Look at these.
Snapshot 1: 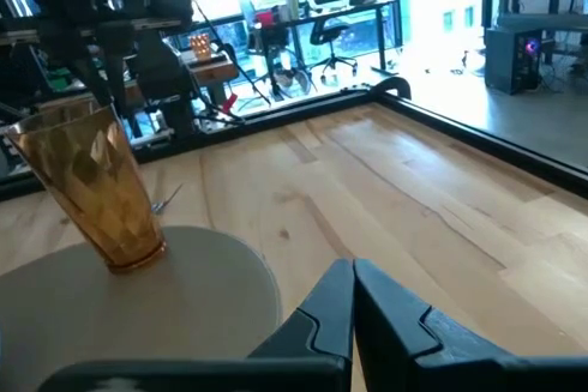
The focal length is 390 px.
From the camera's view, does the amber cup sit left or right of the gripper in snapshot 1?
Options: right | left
left
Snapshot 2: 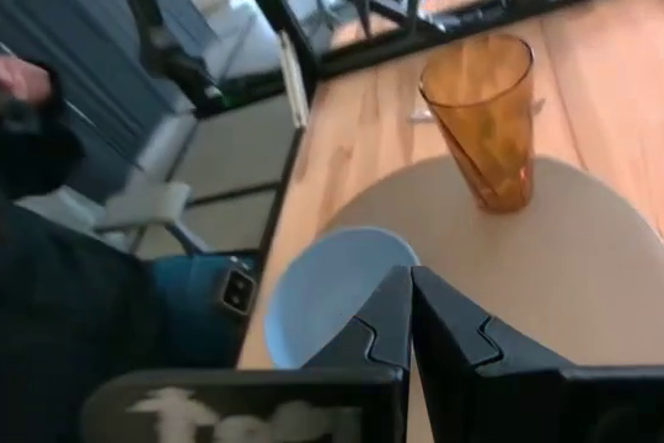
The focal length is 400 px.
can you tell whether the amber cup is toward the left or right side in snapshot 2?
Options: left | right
right
